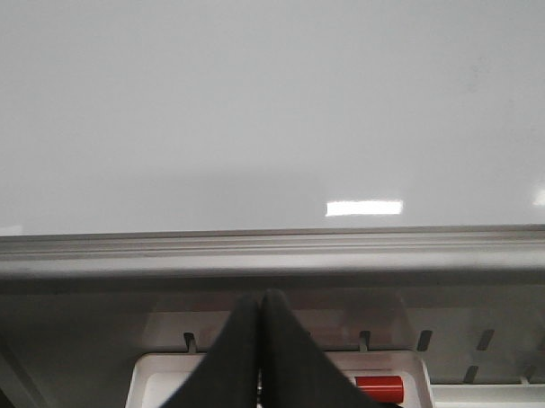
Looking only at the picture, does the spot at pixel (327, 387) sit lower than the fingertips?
Yes.
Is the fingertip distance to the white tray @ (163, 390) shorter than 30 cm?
Yes.
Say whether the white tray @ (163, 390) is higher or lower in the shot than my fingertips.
Lower.
